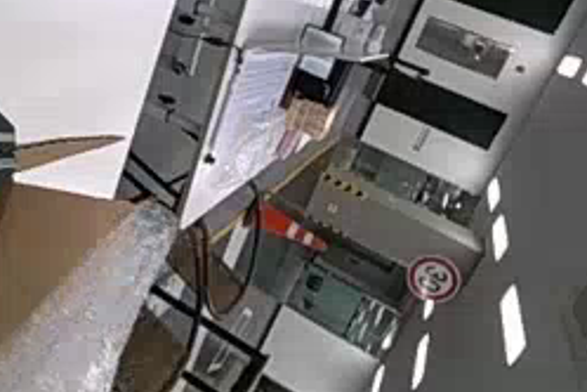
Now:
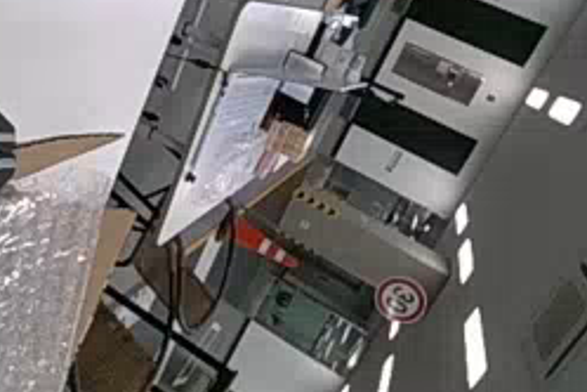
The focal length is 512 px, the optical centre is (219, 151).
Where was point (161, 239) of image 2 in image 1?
[184, 224]
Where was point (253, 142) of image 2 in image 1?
[273, 121]
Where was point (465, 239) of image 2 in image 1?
[498, 216]
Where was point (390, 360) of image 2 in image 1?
[425, 339]
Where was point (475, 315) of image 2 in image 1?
[511, 291]
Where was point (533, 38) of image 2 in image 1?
[563, 5]
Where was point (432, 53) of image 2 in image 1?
[457, 26]
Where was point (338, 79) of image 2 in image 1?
[358, 50]
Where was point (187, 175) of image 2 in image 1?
[206, 157]
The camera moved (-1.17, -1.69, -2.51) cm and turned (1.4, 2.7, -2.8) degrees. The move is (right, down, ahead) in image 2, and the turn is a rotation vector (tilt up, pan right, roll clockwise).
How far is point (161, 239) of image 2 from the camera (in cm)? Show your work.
In image 1: (184, 224)
Lens distortion: small
With the camera's turn undone = (184, 224) rotated by (-1.4, -2.7, 2.8) degrees = (156, 235)
Disparity in x = 156 − 161 = -5 px, too small to triangulate
Depth by eye ≈ 119.9 cm
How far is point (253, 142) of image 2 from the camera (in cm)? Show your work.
In image 1: (273, 121)
Lens distortion: small
With the camera's turn undone = (273, 121) rotated by (-1.4, -2.7, 2.8) degrees = (250, 136)
Disparity in y = 136 − 142 = -6 px, too small to triangulate
Depth by eye ≈ 142.3 cm
